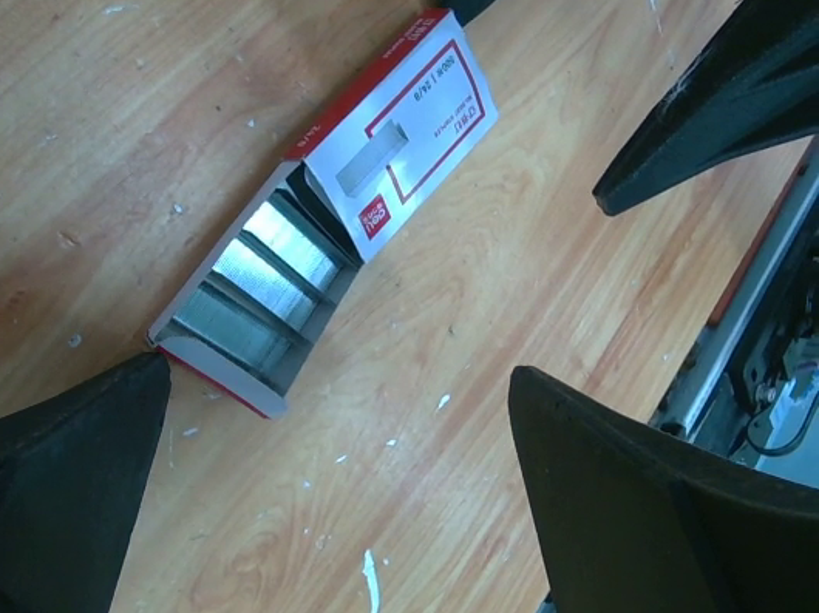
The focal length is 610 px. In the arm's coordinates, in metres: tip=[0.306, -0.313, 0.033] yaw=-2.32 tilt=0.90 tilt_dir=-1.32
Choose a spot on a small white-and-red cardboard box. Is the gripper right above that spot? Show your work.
Small white-and-red cardboard box: pixel (254, 308)
Where the gripper would land: (288, 353)
Gap right in the picture ≈ -0.010 m
Gap up in the picture ≈ 0.012 m
Picture right, in the arm's axes = (cos(yaw), sin(yaw)) = (cos(-2.32), sin(-2.32)) = (-0.681, -0.732)
Picture up, in the arm's axes = (-sin(yaw), cos(yaw)) = (0.732, -0.681)
Move = gap right × picture right + gap up × picture up = -0.010 × (-0.681, -0.732) + 0.012 × (0.732, -0.681) = (0.016, -0.001) m
Goal = tip + move = (0.306, -0.313) + (0.016, -0.001) = (0.322, -0.314) m
Distance to move = √(0.016² + (-0.001)²) = 0.016 m
Lined up (within 0.02 m)? 0.016 < 0.02, so yes
